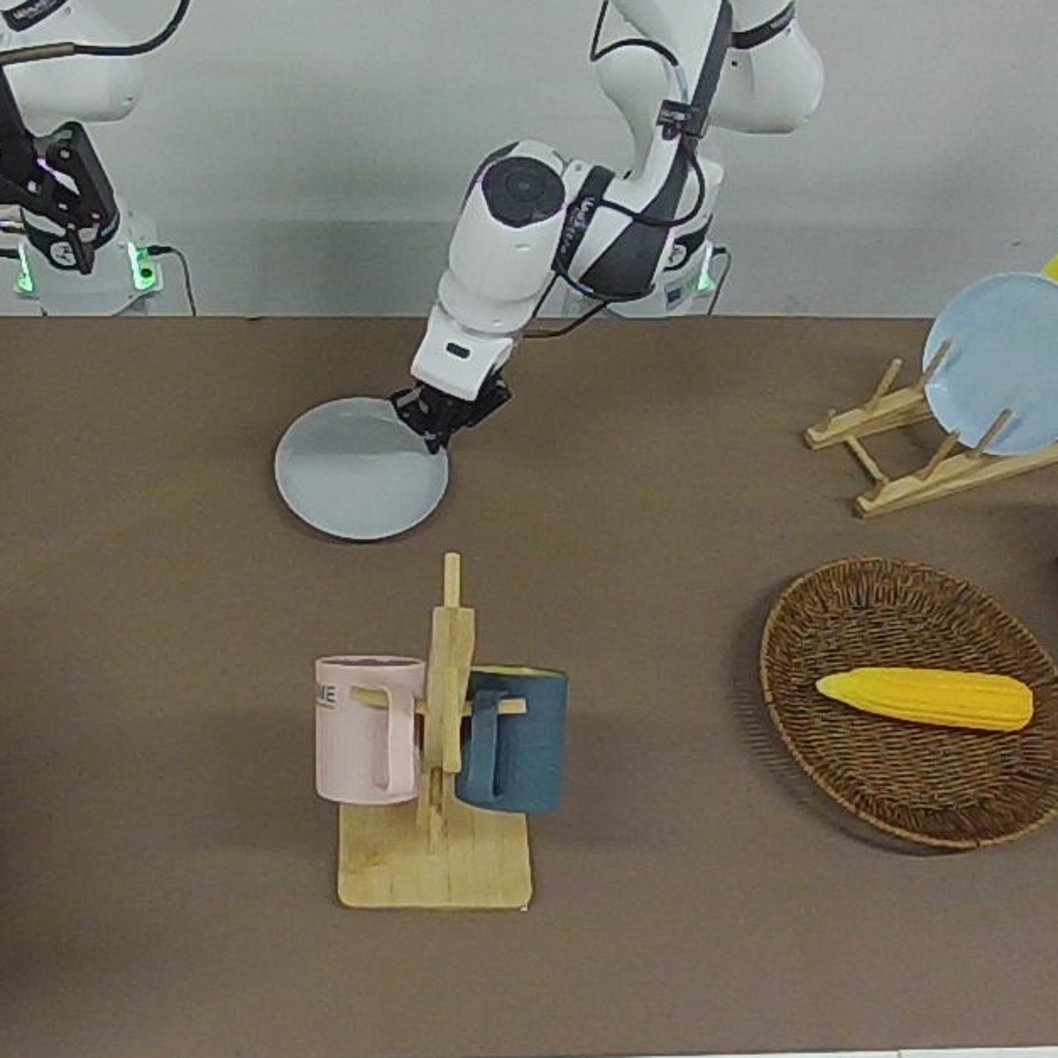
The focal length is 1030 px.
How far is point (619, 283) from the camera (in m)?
0.914
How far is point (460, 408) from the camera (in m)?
1.058
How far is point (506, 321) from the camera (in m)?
0.916
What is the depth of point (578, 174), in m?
0.907
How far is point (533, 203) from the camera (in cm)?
83.0
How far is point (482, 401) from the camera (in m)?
1.084
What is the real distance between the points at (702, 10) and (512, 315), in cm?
28.6
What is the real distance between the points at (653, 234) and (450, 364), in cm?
20.6
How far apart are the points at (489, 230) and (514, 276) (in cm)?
4.7
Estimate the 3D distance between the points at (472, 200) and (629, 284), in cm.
17.1
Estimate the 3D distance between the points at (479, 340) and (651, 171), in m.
0.205
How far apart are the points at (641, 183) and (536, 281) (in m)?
0.130
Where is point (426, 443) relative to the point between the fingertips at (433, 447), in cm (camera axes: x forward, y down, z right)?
-2.2, -0.2, -0.8
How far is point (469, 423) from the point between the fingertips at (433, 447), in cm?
5.8
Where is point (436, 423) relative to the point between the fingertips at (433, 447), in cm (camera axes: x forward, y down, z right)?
-6.5, -2.1, 0.0
